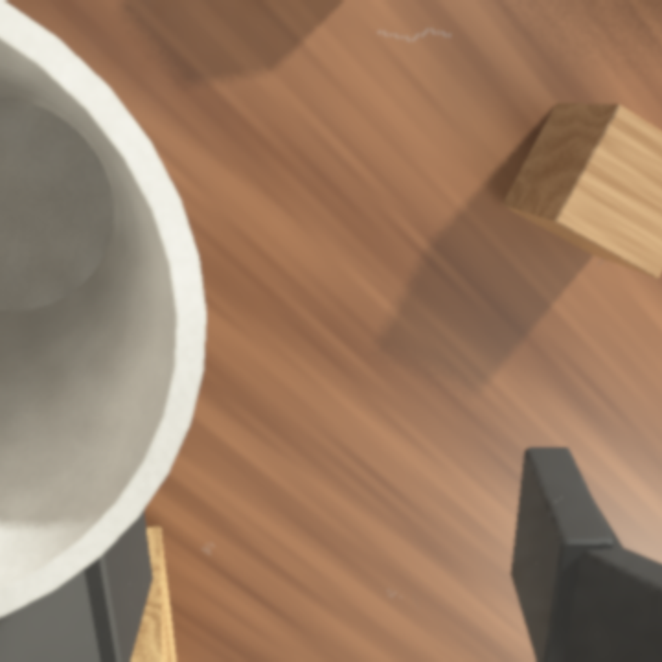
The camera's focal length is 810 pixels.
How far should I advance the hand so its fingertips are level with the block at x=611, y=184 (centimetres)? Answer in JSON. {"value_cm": 5.9}
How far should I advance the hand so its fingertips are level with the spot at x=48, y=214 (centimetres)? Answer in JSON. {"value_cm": 5.9}
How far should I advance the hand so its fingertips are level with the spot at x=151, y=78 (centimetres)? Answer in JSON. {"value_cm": 7.2}
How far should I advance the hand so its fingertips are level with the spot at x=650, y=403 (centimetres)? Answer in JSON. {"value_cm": 8.3}
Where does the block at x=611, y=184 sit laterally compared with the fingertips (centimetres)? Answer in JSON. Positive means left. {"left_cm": -5.9}
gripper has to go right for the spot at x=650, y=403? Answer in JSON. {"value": true}
